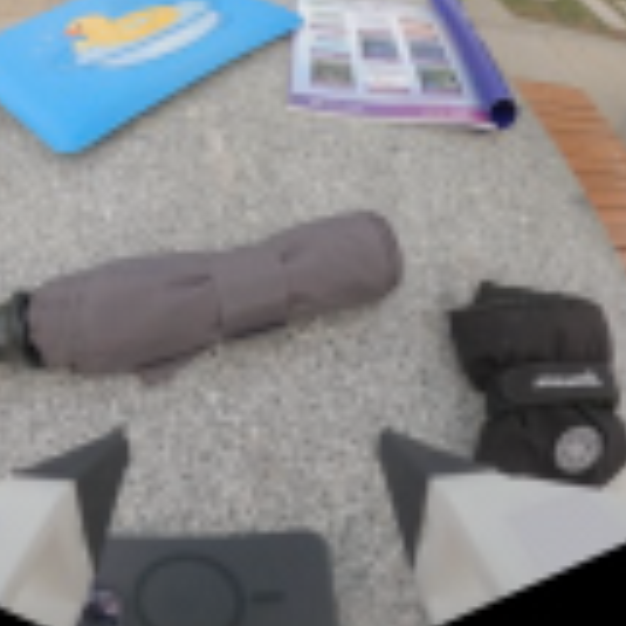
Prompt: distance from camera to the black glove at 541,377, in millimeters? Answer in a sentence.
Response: I'd estimate 270 mm.

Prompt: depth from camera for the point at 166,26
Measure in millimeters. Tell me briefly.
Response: Looks like 458 mm.

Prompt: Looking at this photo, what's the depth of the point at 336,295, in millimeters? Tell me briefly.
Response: Maybe 295 mm.

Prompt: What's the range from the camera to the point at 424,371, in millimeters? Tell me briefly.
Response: Close to 313 mm.

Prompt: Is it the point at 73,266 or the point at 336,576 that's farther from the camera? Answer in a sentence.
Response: The point at 73,266, it's more distant.

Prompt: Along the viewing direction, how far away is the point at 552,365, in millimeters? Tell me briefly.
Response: Somewhere near 275 mm.

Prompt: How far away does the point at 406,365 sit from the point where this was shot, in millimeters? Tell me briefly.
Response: About 314 mm.

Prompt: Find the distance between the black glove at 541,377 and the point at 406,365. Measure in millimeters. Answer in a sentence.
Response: I'd say 84 mm.

